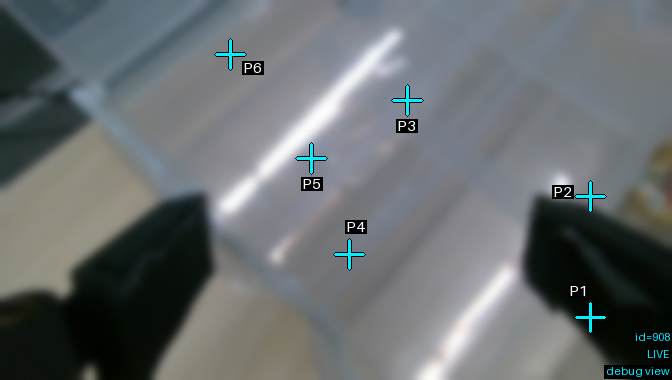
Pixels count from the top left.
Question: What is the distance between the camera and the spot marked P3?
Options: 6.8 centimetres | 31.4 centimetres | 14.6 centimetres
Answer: 31.4 centimetres

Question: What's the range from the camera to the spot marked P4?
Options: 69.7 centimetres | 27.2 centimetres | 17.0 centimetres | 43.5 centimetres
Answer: 27.2 centimetres

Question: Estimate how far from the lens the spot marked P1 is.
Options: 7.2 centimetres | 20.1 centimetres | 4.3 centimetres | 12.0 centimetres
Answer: 7.2 centimetres

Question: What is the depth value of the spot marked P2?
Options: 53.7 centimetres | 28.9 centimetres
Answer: 28.9 centimetres

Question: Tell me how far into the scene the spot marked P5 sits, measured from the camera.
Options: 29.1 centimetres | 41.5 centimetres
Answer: 29.1 centimetres

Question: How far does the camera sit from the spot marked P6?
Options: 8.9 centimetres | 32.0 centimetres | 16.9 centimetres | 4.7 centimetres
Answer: 32.0 centimetres

